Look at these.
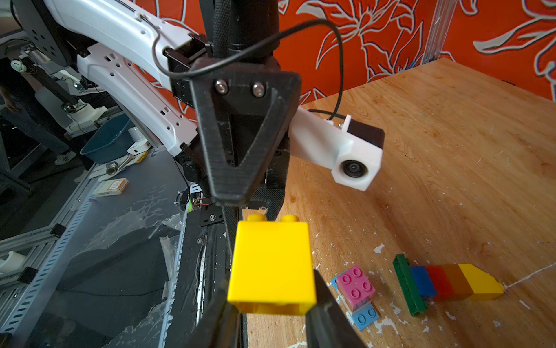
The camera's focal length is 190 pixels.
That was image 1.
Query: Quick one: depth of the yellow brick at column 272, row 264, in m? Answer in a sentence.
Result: I'd say 0.078 m.
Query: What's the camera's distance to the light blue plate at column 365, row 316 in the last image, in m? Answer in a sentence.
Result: It's about 0.260 m away.
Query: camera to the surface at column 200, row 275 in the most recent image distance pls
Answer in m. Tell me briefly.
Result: 0.361 m, roughly.
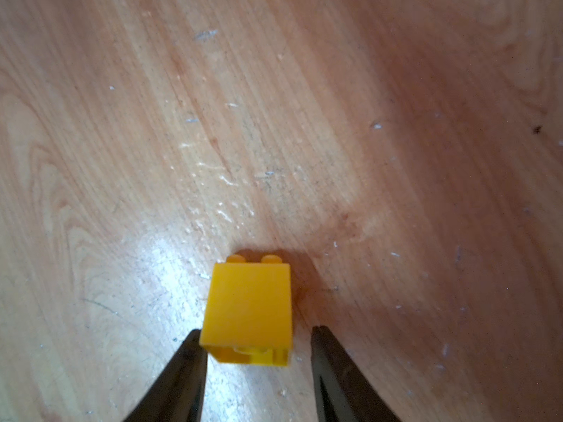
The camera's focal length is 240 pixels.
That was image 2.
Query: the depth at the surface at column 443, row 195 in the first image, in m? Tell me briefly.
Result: Close to 0.352 m.
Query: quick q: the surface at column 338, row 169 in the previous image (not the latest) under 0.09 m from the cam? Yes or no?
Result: No.
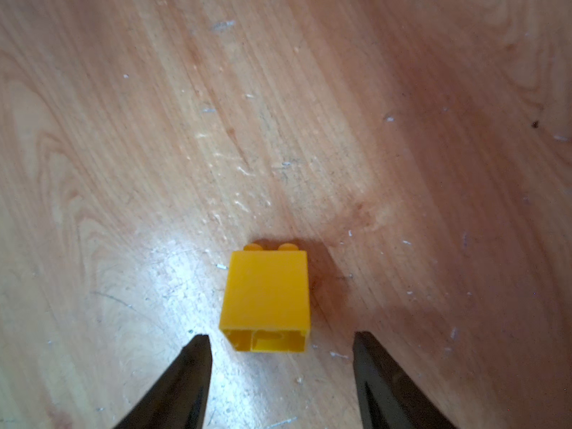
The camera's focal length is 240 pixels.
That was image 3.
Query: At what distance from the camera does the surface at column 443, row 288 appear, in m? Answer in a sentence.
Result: That's 0.113 m.
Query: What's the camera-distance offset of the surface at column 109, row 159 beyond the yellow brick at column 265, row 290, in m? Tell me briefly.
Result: Something like 0.026 m.
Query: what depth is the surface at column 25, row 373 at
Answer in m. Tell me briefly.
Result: 0.121 m or so.
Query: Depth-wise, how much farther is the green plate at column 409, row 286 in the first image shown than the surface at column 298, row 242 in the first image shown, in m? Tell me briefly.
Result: Something like 0.169 m.
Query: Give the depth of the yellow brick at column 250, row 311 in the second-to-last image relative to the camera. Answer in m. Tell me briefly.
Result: About 0.084 m from the camera.
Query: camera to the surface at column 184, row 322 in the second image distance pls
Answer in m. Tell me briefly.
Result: Looks like 0.112 m.
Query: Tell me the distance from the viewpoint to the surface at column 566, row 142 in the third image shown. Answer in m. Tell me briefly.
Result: Somewhere near 0.109 m.
